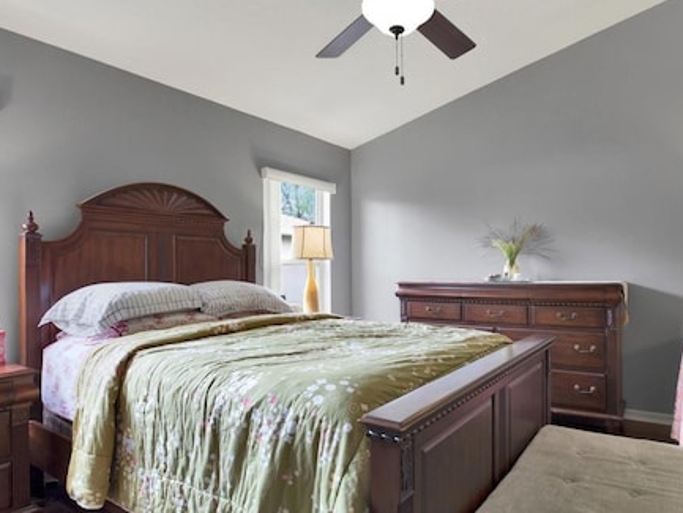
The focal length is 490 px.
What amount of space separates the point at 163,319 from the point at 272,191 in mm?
1913

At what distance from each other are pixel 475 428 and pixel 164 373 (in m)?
1.09

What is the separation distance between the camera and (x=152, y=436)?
1723mm

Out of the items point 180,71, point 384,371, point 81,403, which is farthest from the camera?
point 180,71

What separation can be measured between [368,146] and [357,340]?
10.9ft

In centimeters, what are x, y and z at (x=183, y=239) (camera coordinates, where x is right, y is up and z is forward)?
(-111, 12, 344)

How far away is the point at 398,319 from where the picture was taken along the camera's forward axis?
16.0 feet

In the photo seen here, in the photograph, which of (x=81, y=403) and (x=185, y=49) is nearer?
(x=81, y=403)

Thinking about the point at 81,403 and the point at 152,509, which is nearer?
the point at 152,509

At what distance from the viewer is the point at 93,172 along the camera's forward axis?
10.0 ft

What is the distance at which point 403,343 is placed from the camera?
2.11 meters

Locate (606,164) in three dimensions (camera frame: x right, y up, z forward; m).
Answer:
(2.09, 0.72, 3.83)

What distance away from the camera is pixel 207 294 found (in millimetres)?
2925

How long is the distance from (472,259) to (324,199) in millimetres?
1611

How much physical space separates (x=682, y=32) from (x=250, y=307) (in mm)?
3655

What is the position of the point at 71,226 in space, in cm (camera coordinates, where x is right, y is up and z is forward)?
(-162, 18, 295)

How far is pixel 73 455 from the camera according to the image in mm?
1950

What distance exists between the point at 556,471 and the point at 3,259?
2846 millimetres

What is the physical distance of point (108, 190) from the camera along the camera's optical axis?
3085mm

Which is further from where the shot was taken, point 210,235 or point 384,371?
point 210,235

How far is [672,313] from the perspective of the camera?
3558mm

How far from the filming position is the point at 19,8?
256 centimetres

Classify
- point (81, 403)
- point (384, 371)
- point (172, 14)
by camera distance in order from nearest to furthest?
point (384, 371)
point (81, 403)
point (172, 14)
